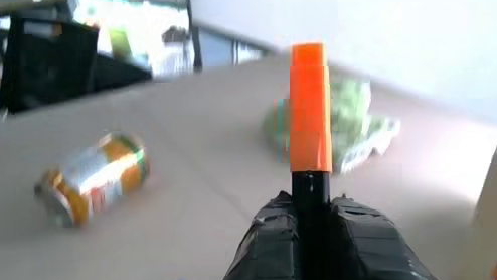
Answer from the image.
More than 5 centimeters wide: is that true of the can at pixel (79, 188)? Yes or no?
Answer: Yes
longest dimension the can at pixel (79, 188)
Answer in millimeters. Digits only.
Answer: 120
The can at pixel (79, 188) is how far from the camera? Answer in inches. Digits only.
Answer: 15.5
